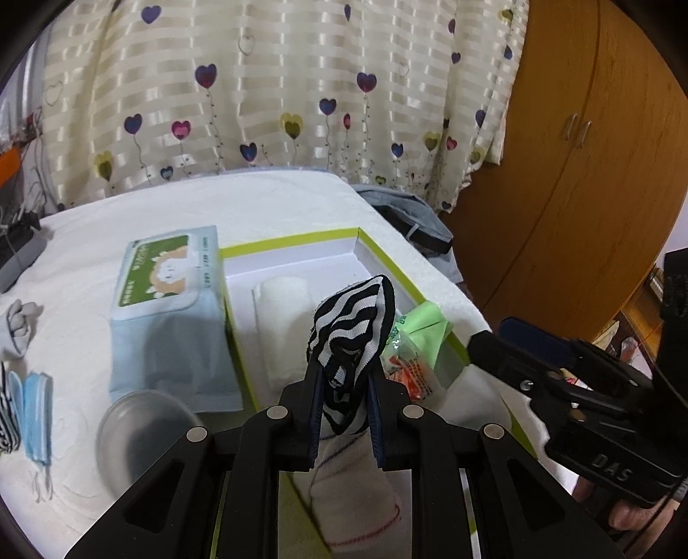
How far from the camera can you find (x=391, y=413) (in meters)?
0.078

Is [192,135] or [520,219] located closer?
[192,135]

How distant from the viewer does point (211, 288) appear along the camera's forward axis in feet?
0.496

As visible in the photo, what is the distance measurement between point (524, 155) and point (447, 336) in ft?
2.728

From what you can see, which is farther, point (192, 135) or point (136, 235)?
point (192, 135)

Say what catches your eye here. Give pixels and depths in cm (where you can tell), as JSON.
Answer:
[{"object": "wooden wardrobe", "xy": [581, 172]}, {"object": "green-rimmed white box", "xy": [293, 241], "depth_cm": 25.4}, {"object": "green cloth", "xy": [424, 327], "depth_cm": 18.9}, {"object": "grey sock", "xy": [19, 327]}, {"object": "round grey container", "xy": [138, 439], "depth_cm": 8.6}, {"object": "clear snack packet", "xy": [406, 370]}]

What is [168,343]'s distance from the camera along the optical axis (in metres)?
0.124

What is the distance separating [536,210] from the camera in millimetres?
663

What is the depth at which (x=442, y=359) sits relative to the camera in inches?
7.95

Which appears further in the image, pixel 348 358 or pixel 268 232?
pixel 268 232

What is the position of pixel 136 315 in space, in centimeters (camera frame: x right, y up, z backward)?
(-11.9, -1.3, -11.8)

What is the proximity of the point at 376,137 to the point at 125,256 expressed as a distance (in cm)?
75.3

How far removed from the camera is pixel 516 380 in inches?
3.79

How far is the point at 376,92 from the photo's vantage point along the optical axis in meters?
0.596

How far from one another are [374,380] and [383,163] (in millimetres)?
813

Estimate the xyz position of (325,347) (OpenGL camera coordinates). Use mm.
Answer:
(-8, -23, -110)

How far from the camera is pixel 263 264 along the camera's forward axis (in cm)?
25.1

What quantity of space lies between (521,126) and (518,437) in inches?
36.44
